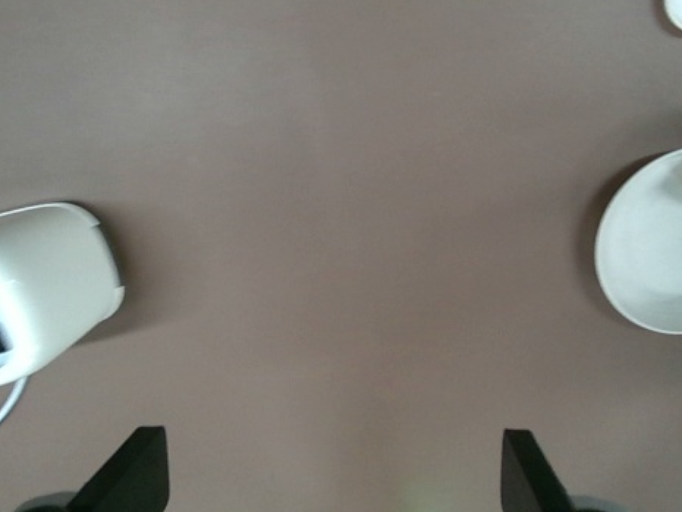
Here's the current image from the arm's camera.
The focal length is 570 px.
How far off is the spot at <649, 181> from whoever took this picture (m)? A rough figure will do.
0.56m
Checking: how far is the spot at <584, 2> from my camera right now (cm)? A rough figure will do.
52cm
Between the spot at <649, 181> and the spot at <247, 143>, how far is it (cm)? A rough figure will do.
41cm
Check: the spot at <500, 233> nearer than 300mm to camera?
No
